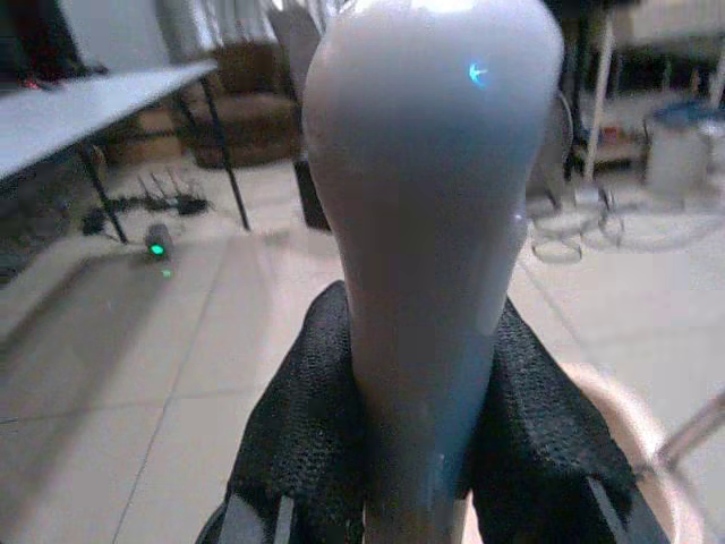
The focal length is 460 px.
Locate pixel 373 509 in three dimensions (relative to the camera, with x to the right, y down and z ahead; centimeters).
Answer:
(0.1, 3.7, 7.2)

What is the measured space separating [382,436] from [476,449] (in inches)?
0.55

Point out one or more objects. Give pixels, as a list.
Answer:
- grey broom handle (436,228)

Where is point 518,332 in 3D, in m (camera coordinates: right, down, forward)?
(0.026, 0.010, 0.079)

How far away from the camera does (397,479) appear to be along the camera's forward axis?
0.066 meters

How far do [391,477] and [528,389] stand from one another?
2.3cm

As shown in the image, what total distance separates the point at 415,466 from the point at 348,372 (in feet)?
0.052

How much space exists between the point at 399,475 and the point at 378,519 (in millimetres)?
13

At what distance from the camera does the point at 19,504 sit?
2.987ft

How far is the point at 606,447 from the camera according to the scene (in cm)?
5.9

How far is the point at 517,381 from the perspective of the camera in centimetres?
6.4

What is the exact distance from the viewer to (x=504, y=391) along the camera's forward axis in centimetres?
6.3

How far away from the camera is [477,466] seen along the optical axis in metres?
0.067

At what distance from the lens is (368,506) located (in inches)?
2.81

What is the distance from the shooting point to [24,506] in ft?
2.978
